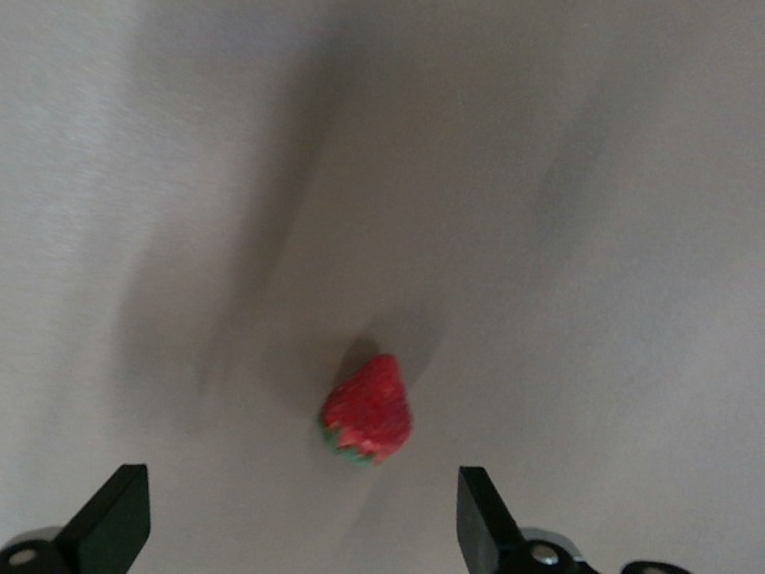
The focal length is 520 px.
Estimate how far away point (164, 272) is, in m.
0.164
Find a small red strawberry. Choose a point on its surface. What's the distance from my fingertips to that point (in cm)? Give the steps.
Where the fingertips would meet: pixel (305, 476), depth ≈ 16.4 cm
Small red strawberry: pixel (365, 418), depth ≈ 18.0 cm
Forward = object depth - fingertip depth = 18.0 - 16.4 = 1.6 cm
Right of the fingertips ≈ 2.0 cm
Down from the fingertips ≈ -1.4 cm
Distance = sqrt(forward^2 + right^2 + down^2) = sqrt(1.6^2 + 2.0^2 + (-1.4)^2) = 2.9 cm
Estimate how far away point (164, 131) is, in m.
0.150
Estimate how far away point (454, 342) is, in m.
0.190
